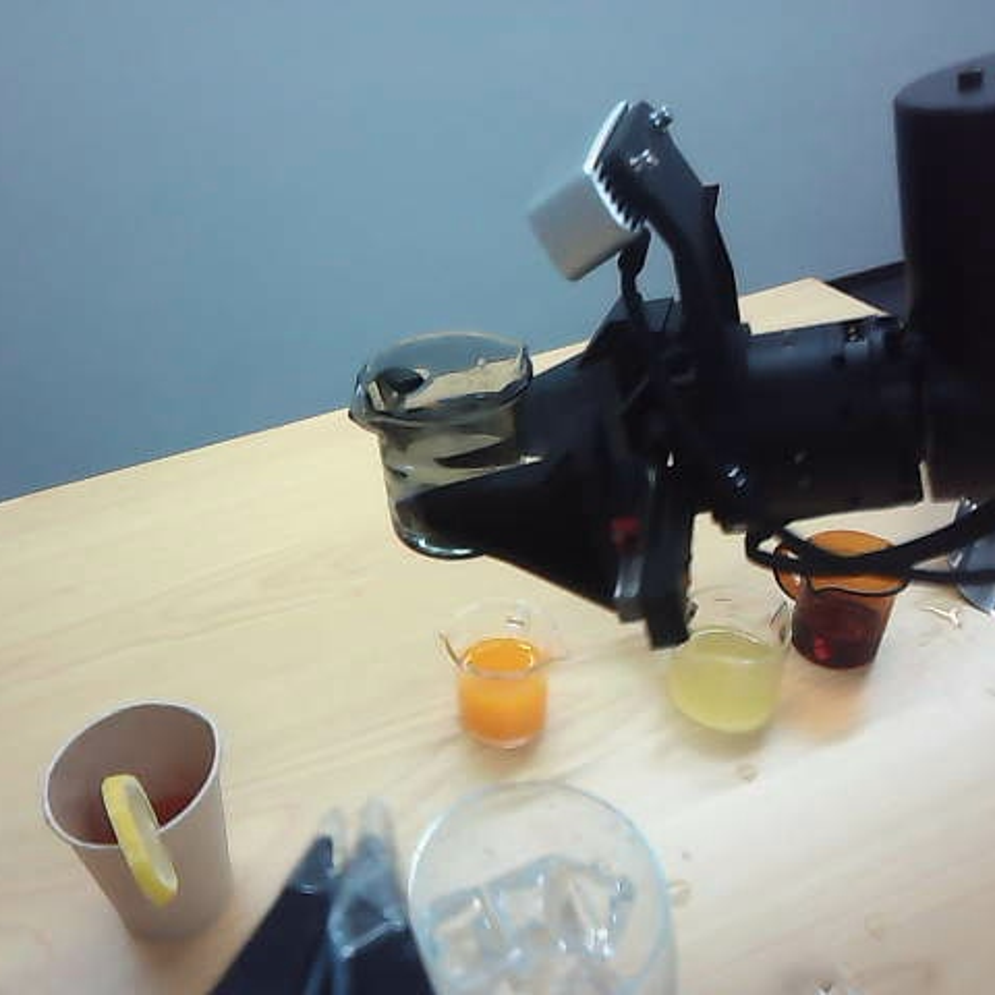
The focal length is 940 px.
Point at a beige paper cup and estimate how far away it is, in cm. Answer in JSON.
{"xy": [156, 741], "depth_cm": 43.9}
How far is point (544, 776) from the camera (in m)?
0.502
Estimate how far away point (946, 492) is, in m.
0.258
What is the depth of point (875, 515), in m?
0.664
